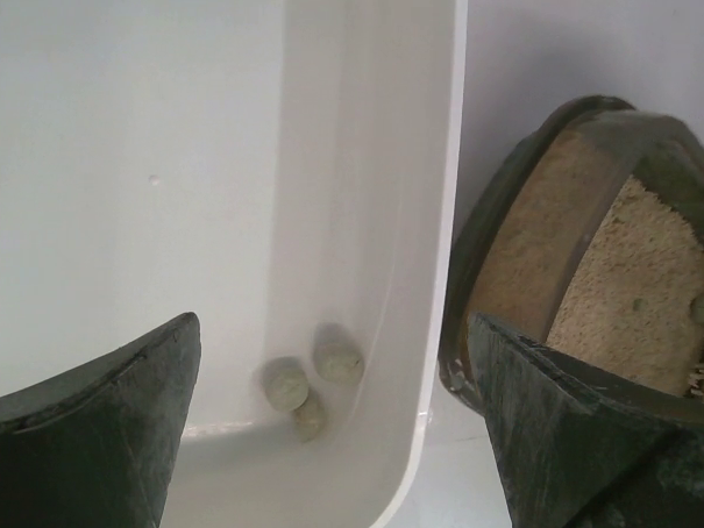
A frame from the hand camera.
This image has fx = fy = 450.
1. Which side of the fingers is the white tub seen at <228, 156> on, and how far over in cm?
About 7.2 centimeters left, I think.
2. Could you work out how far sideways the hand must move to line up with the litter box seen at <627, 142> in cm?
About 18.8 centimeters right, I think.
3. Along the tool's pointing axis, how far past the tip is the white tub in cm?
Looks like 17.2 centimeters.
4. Along the approach axis only, how far from the fingertips to the litter box seen at <627, 142> in cm?
Approximately 16.3 centimeters.
